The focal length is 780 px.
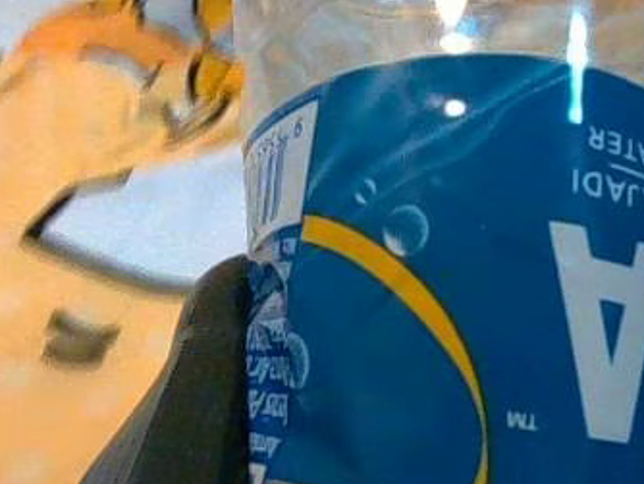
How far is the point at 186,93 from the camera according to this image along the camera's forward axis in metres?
0.49

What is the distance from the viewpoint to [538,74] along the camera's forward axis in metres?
0.07

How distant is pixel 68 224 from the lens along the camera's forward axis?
29.2 cm

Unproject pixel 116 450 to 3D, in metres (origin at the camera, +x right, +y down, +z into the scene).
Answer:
(-0.017, 0.018, 0.068)

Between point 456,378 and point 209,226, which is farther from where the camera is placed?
point 209,226

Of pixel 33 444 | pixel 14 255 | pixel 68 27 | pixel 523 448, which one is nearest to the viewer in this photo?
pixel 523 448

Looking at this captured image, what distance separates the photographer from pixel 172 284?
0.27 m

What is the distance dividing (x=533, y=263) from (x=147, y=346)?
20.4 cm

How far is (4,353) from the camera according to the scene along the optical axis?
255mm

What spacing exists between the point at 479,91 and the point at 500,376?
0.02 metres

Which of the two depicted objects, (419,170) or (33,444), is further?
(33,444)

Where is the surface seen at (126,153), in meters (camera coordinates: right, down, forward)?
(-0.097, -0.044, 0.393)

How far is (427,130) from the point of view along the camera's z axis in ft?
0.22

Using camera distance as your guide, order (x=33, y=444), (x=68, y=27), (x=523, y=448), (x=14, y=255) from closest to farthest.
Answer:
(x=523, y=448)
(x=33, y=444)
(x=14, y=255)
(x=68, y=27)

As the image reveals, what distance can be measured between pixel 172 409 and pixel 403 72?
0.04m

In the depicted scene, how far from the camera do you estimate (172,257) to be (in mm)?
276

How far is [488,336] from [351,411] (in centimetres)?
1.3

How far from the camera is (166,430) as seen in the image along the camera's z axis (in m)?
0.07

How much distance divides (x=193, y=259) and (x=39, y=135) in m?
0.18

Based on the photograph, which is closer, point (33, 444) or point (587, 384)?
point (587, 384)

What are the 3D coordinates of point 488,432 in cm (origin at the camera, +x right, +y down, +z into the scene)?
(1.3, 1.5, 6.1)

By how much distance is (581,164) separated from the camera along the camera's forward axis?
0.06 m

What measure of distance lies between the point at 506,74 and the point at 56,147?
365 mm
